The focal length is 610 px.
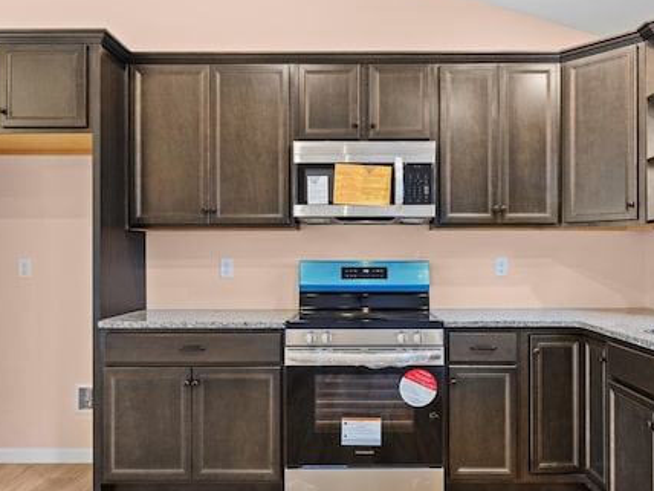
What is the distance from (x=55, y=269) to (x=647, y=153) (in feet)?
10.6

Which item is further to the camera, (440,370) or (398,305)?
(398,305)

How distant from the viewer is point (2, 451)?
358 cm

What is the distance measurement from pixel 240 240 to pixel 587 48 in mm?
2151

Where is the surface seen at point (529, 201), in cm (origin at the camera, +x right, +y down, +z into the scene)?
(109, -24, 321)

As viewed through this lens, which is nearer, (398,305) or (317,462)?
(317,462)

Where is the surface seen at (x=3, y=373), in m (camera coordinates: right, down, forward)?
(-1.87, 0.75, 3.59)

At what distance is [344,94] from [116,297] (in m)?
1.60

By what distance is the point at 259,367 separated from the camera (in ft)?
9.59

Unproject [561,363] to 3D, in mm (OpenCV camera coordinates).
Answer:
(1143, 573, 2887)

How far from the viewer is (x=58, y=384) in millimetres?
3582

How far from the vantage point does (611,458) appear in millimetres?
2563

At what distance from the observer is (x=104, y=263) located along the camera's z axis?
3.02 meters

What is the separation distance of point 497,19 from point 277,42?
130 centimetres

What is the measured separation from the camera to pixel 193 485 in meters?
3.02

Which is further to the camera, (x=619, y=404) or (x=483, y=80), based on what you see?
(x=483, y=80)

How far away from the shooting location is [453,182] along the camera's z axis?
10.6ft

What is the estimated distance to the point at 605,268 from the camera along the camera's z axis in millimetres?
3487

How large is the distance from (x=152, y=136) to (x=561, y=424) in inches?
100

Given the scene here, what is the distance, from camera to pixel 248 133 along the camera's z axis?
10.7 ft

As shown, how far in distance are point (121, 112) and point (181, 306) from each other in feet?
3.70
